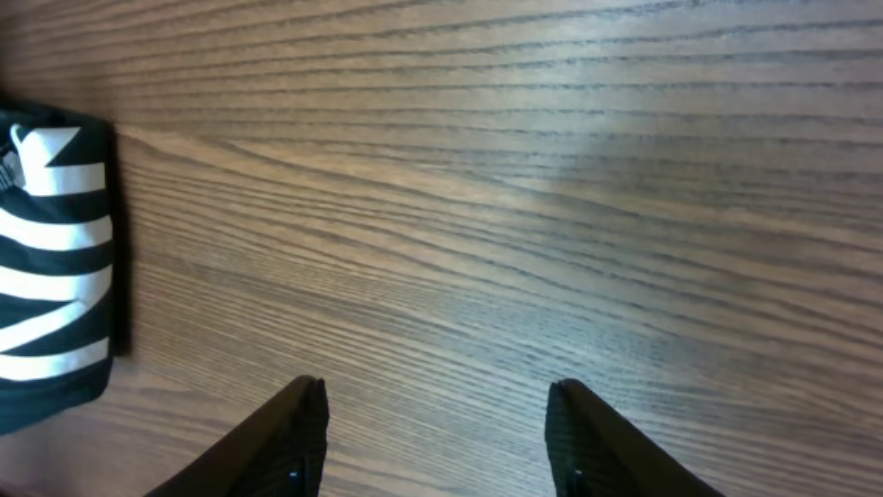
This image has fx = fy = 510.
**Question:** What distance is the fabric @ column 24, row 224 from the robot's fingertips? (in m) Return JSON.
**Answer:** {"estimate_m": 0.281}

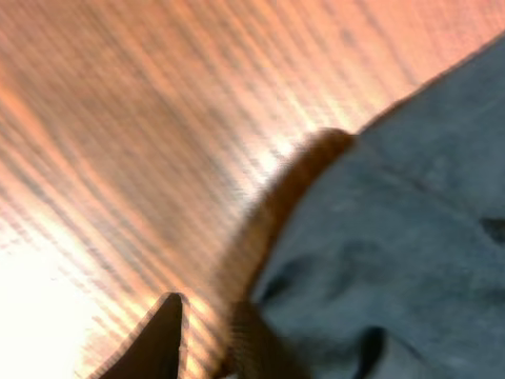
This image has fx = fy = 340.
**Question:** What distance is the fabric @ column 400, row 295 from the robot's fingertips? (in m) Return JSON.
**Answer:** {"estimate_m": 0.100}

